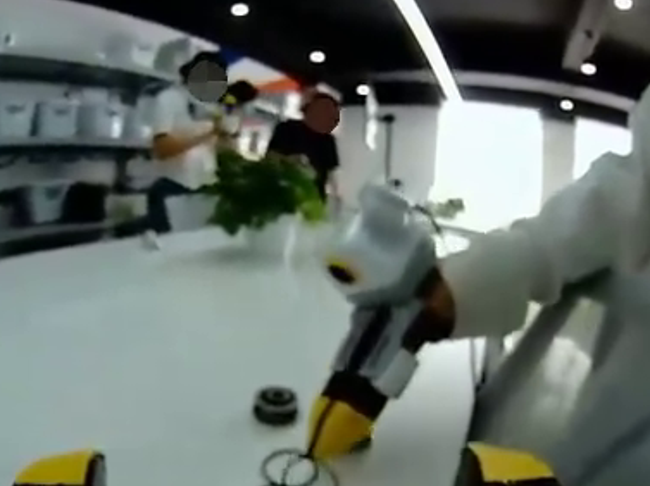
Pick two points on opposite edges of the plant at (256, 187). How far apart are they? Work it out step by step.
Actual size ≈ 27.2 cm
Edges: (211, 194), (312, 179)
Size in the image = √((312 − 211)² + (194 − 179)²) = 102 px
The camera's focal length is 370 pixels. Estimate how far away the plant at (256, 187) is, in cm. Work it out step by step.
Distance from the camera = focal length × actual size ÷ size in the image = 370 × 27.2 ÷ 102 = 98.7 cm
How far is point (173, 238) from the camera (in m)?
1.321
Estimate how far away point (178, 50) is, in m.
2.377
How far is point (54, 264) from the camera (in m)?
0.860
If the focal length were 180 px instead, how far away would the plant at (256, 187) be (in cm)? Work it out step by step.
Distance from the camera = focal length × actual size ÷ size in the image = 180 × 27.2 ÷ 102 = 48.0 cm
